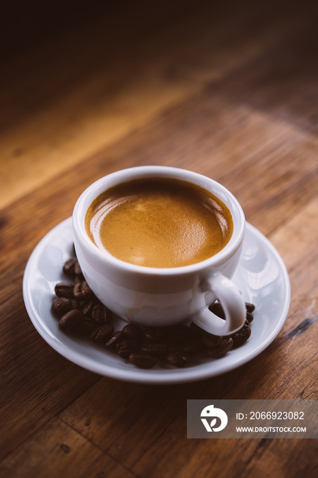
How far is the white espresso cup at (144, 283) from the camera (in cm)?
30.1
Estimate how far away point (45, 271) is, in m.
0.320
